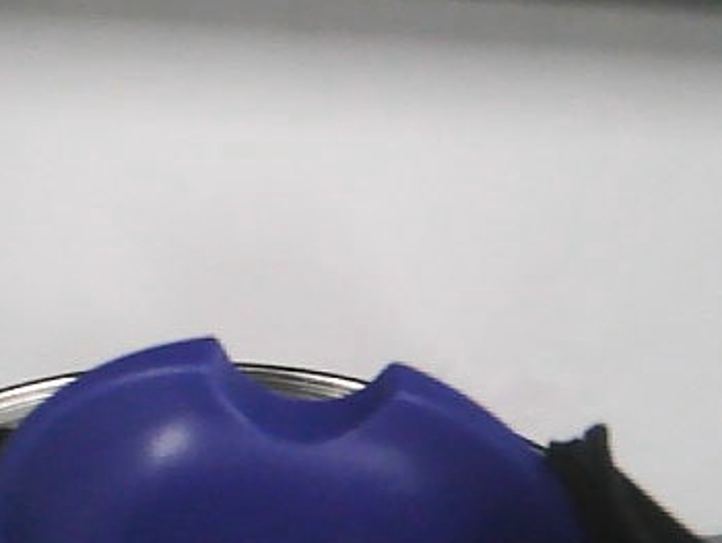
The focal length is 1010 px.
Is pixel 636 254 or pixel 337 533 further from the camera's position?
pixel 636 254

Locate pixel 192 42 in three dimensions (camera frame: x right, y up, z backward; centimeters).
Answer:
(-6.0, 8.2, -35.9)

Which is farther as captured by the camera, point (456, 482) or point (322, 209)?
point (322, 209)

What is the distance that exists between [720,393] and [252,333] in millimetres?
242

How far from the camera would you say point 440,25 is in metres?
0.389

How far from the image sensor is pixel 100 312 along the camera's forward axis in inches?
15.58

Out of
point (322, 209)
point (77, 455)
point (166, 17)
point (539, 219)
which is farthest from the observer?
point (539, 219)

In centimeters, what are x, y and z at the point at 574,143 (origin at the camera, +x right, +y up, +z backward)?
(8.9, 5.4, -43.1)

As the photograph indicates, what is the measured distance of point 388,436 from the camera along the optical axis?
11.8cm

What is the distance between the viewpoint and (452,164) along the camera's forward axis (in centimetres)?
41.7

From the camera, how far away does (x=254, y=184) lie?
39.3 cm

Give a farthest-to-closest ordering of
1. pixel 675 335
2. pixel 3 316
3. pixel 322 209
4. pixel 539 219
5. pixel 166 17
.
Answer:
pixel 675 335 → pixel 539 219 → pixel 322 209 → pixel 3 316 → pixel 166 17

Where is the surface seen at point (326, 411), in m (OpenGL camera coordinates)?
(-0.004, -0.017, -0.121)

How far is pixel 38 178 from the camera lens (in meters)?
0.363

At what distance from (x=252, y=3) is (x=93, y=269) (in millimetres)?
118

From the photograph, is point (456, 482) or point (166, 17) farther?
point (166, 17)

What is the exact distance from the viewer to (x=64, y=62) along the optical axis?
34.7 centimetres

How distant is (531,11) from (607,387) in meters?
0.190

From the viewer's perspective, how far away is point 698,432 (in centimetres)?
52.6

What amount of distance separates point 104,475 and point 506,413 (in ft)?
1.281

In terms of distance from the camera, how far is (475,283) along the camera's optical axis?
0.447 m

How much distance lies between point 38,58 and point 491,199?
0.633 feet

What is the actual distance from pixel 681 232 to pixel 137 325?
0.245 m
